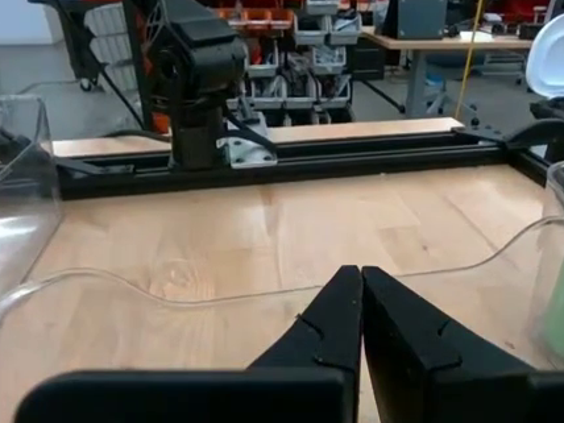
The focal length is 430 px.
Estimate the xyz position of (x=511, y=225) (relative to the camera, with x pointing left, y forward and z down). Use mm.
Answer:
(-212, 374, 13)

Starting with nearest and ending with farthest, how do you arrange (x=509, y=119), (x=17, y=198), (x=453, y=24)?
(x=17, y=198)
(x=453, y=24)
(x=509, y=119)

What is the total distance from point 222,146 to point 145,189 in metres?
0.090

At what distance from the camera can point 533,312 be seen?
0.271 m

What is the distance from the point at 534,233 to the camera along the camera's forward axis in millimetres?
361

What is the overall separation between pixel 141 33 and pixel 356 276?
1.342 ft

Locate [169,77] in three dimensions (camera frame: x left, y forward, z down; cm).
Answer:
(10.5, 40.7, -12.6)

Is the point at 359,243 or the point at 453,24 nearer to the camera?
the point at 359,243

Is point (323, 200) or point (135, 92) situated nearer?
point (323, 200)

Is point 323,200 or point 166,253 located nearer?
point 166,253

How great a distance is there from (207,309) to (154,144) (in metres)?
0.301

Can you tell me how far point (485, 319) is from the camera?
0.275 meters

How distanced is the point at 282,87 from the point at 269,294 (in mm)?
1845

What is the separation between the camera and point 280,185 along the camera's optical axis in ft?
1.518

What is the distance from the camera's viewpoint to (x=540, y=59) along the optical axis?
1.666 meters

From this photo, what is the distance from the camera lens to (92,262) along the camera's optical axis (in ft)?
1.150

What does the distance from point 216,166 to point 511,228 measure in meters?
0.297

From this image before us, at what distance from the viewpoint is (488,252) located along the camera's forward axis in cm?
34.2

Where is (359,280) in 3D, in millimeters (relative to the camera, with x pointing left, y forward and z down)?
(-17, 93, 15)

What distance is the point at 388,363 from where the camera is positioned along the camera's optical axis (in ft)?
0.250

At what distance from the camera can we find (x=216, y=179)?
1.500 feet

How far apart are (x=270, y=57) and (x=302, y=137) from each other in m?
1.588

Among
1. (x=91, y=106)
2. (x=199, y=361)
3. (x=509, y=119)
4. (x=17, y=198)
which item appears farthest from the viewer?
(x=91, y=106)
